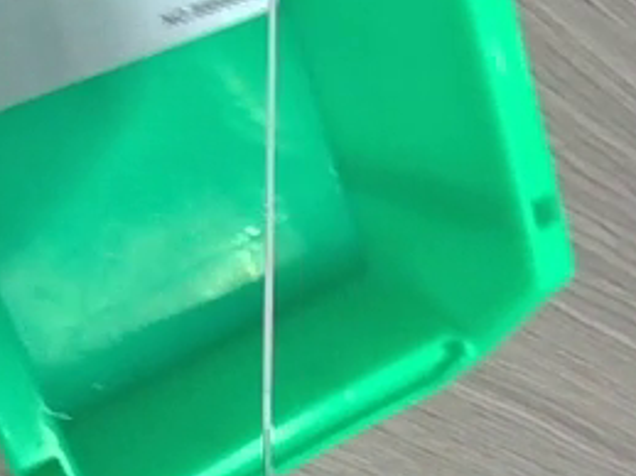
> Let me check the distance from the surface at (349, 290) to the surface at (349, 172). In centimetres, please. Round it. Digits only.
3
> Please compute the straight-line distance between the green tray at (418, 99) and the surface at (330, 268). In centimetres, please. Round it. Digits only.
7
> Which lies at the greater depth: the surface at (349, 172) or the green tray at (418, 99)?
surface at (349, 172)
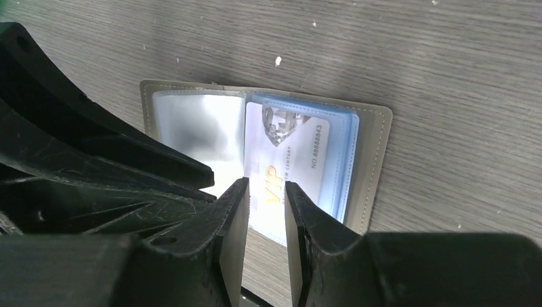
> Let me check the distance from the grey cover at (374, 160) to the whitish credit card at (288, 149). In centimetres, please. Round it. Digits only.
5
> Please compute the straight-line distance between the surface at (519, 183) and the surface at (363, 24). In centimetres, please. Round it. Digits only.
11
> Which lies at the greater depth: the surface at (23, 103) or the grey cover at (374, 160)?
grey cover at (374, 160)
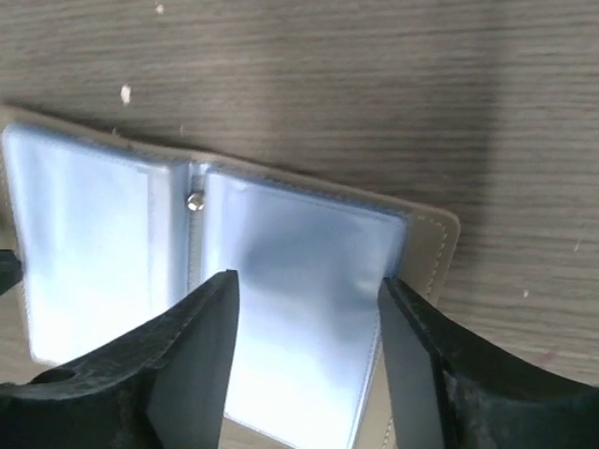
> Let me check the distance from the surface at (217, 214) to the card holder at (88, 244). In centimetres, please. Round it. Digits only.
5
> Please compute the straight-line distance between the surface at (113, 204) and the surface at (553, 309). In centimetres, please. Round it. Digits only.
14
> Which lies at the greater depth: the surface at (553, 309) or the surface at (113, 204)?
surface at (113, 204)
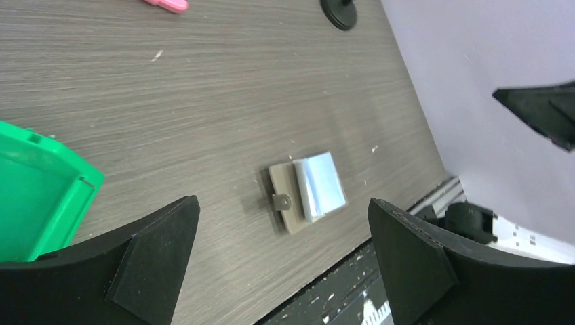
> Let me check the distance from the surface at (454, 114) to the card holder at (309, 191). In centimetres, please. Round it. Digits only.
56
> Please compute the straight-line distance between the surface at (74, 181) and the surface at (479, 235). In centimetres, please. Round it. Digits only.
59
> Which lies at the greater depth: the card holder at (309, 191) or the surface at (454, 114)?
surface at (454, 114)
